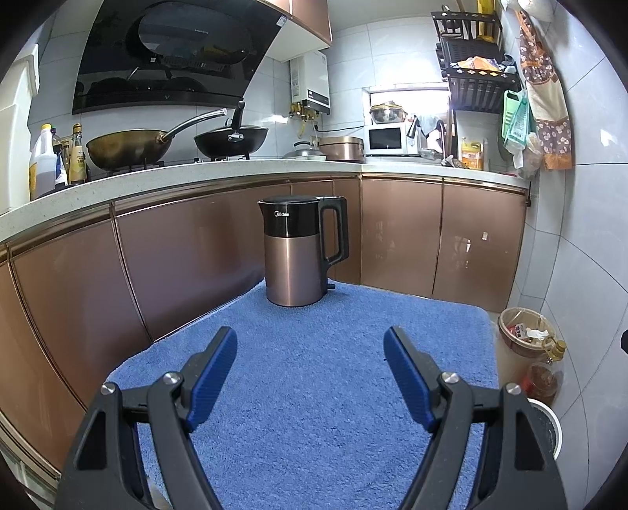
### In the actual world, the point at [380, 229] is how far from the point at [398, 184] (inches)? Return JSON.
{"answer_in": 10.7}

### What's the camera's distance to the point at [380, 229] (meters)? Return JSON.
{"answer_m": 1.271}

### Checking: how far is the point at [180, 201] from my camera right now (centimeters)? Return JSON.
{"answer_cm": 48.0}

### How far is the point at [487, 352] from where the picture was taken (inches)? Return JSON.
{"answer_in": 12.8}

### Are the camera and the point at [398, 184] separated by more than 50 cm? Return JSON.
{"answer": true}

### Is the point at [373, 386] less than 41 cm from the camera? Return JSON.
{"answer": true}

